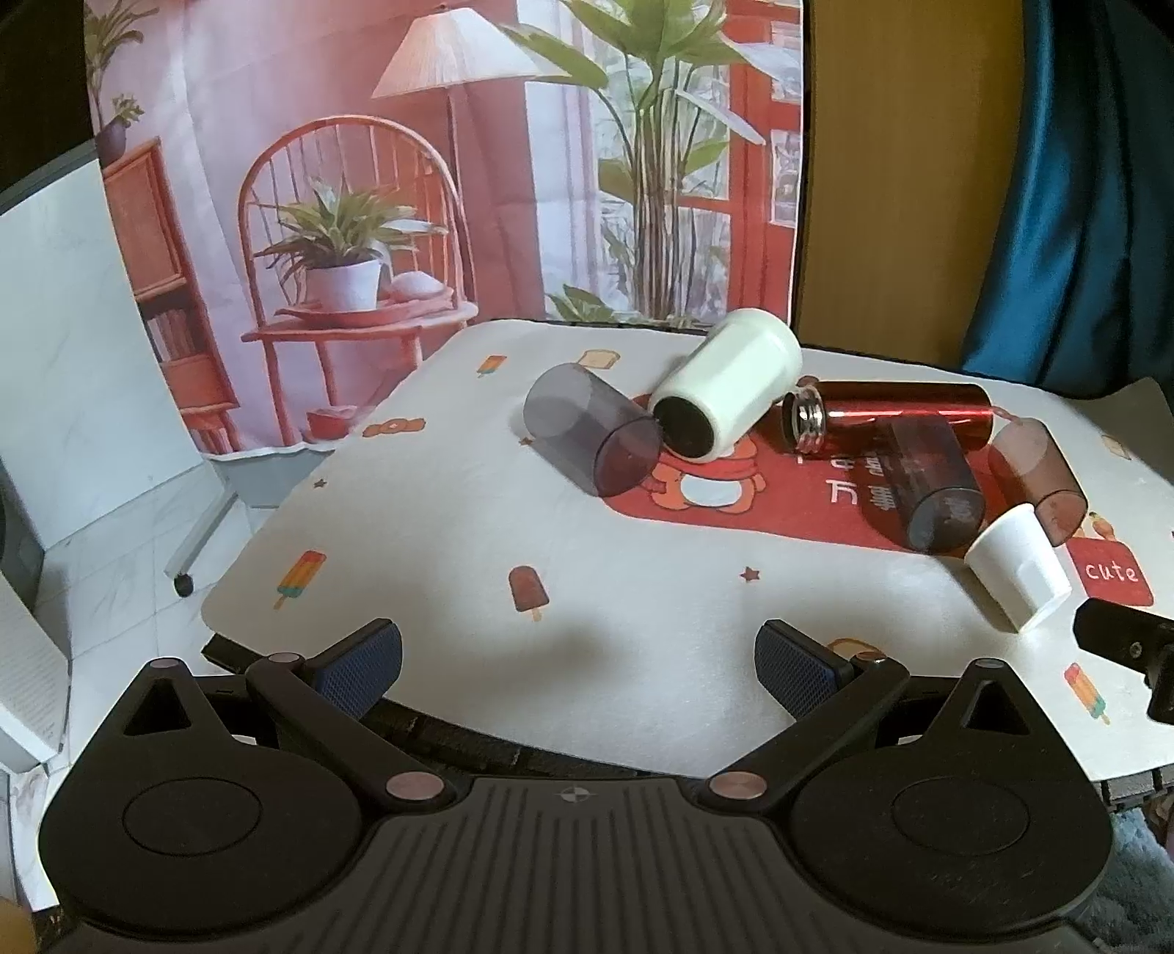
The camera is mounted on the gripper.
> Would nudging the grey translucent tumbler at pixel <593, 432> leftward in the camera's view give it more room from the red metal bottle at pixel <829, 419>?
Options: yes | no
yes
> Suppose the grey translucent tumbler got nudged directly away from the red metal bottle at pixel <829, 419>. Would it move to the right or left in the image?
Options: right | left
left
